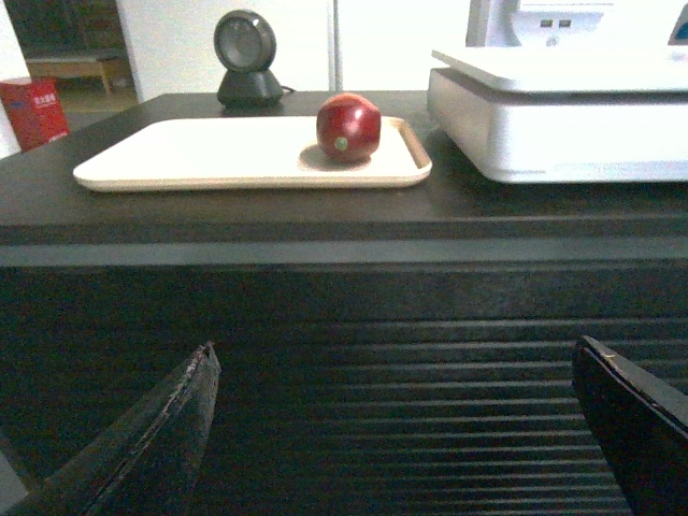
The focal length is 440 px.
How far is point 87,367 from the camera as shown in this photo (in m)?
0.356

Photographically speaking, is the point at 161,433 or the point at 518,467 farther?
the point at 518,467

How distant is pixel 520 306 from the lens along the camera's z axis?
13.09 inches

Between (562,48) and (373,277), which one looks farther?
(562,48)

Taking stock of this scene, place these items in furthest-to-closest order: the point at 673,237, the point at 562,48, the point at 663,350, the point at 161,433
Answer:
the point at 562,48
the point at 663,350
the point at 673,237
the point at 161,433

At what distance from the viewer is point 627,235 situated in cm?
30.4

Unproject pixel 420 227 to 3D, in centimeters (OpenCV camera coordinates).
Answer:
(4.5, -2.8, 30.3)

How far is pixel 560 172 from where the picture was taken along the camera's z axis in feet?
1.001

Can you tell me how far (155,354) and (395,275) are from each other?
20.5 cm

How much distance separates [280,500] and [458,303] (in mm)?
282

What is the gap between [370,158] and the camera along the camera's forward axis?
42.2 cm

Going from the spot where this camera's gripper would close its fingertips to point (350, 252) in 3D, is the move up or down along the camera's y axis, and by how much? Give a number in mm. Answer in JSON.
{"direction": "up", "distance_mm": 33}

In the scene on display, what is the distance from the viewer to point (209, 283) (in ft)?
1.047

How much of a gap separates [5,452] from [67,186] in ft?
0.831

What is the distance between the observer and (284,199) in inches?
13.38

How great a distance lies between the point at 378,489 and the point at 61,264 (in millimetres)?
352

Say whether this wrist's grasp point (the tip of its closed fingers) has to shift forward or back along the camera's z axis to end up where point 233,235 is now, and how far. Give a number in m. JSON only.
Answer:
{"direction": "forward", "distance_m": 0.207}

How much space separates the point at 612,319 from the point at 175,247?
13.34 inches

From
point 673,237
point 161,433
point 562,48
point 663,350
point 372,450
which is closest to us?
point 161,433

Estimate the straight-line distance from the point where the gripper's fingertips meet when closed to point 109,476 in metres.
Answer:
0.059

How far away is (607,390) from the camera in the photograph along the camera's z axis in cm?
8.6

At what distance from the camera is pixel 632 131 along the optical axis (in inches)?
11.60

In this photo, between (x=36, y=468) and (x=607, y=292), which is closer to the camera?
(x=607, y=292)

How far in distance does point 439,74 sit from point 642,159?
246 mm

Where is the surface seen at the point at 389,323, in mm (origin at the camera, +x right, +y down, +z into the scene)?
(26, 44, 339)

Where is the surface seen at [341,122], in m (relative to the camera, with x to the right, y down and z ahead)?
(-0.013, -0.125, 0.372)

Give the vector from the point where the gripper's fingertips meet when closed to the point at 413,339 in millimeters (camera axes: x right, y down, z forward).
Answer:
(37, 35, 247)
